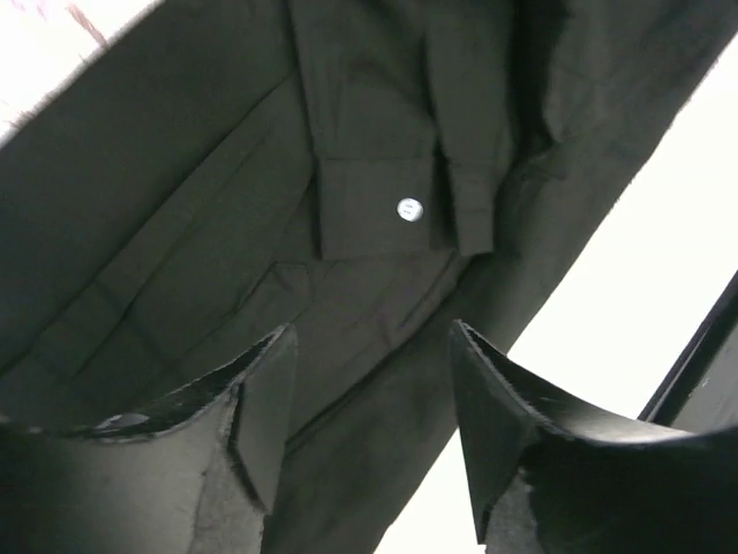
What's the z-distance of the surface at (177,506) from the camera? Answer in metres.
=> 0.06
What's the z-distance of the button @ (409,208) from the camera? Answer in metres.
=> 0.26
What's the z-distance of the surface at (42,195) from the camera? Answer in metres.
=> 0.19
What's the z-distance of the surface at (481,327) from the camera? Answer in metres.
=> 0.27
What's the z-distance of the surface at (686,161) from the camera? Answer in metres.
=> 0.37
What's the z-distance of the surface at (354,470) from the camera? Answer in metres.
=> 0.26
